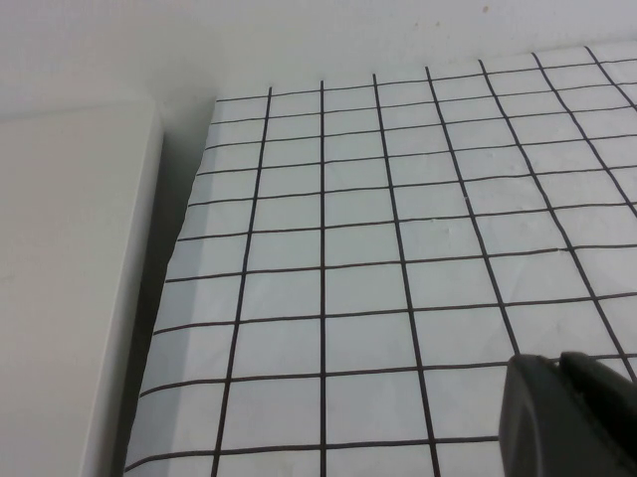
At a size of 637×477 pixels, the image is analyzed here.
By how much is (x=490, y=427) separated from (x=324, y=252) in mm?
152

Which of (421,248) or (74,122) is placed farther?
(74,122)

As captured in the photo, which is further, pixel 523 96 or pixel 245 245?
pixel 523 96

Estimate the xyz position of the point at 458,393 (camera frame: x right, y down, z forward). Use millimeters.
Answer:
(70, 71, 292)

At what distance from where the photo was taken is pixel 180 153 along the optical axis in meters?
0.608

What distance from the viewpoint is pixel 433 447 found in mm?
272

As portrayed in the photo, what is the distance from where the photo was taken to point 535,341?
311 millimetres

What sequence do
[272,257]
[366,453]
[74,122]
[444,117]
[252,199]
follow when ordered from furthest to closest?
[74,122]
[444,117]
[252,199]
[272,257]
[366,453]

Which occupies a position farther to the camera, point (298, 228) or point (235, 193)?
point (235, 193)

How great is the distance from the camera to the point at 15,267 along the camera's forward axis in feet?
1.313

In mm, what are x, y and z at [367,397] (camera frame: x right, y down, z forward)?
(26, 75, 296)

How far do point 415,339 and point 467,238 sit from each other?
0.089m

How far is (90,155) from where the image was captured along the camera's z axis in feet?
1.655

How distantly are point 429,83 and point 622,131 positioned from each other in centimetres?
16.7

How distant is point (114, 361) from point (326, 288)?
12.6 cm

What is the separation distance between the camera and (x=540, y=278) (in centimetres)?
34.4

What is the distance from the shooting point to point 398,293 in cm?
34.8

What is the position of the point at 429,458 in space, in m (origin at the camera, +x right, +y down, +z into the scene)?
(0.051, 0.094, 0.268)

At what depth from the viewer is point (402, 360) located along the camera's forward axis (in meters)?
0.311

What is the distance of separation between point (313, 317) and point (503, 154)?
20.5cm

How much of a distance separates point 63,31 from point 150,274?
0.227 m

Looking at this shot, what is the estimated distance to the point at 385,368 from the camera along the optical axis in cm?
30.8

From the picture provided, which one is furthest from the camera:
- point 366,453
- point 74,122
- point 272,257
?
point 74,122
